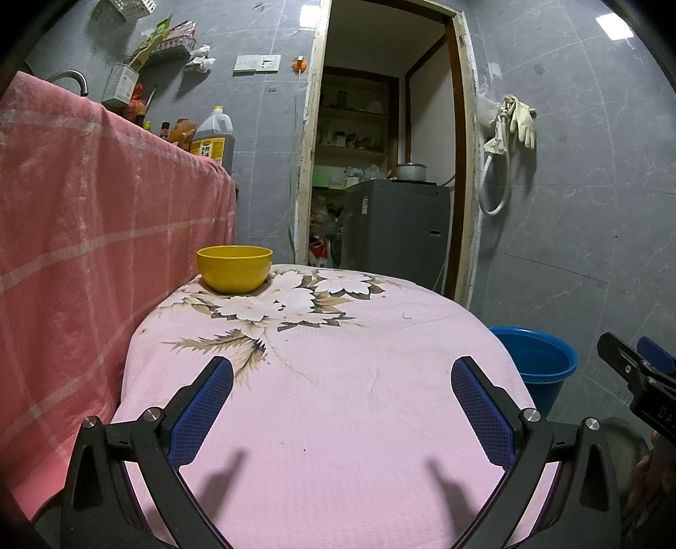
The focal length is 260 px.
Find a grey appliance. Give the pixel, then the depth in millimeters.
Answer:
(397, 228), 1309 millimeters

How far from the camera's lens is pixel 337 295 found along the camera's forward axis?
42.5cm

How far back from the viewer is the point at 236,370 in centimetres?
20.0

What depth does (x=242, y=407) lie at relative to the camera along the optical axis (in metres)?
0.160

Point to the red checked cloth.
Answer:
(85, 232)

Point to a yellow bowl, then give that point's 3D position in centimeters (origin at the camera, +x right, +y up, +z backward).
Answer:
[235, 268], at (-16.2, 2.5, -38.0)

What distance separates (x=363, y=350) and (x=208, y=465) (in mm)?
176

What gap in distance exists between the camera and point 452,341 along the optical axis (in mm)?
278

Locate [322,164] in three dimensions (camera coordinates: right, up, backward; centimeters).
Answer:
(-14.4, 102.7, -204.2)

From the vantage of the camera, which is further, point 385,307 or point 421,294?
point 421,294

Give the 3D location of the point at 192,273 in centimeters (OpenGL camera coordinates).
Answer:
(-28.4, 2.1, -44.5)

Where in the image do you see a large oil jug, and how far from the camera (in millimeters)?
[213, 137], 600 millimeters

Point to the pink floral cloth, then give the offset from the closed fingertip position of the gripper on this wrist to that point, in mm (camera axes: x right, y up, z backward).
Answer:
(338,400), offset (-1, -50, -46)

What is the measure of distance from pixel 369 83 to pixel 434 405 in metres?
2.574

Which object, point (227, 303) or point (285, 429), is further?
point (227, 303)

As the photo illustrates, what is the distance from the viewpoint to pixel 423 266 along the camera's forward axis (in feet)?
4.576

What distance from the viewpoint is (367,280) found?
1.535ft

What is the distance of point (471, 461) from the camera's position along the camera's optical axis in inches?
4.68

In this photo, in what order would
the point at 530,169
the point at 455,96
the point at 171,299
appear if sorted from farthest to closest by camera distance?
the point at 455,96 > the point at 530,169 > the point at 171,299

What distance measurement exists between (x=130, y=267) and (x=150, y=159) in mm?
137

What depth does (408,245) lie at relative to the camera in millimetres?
1347

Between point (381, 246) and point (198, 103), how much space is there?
1.078 metres
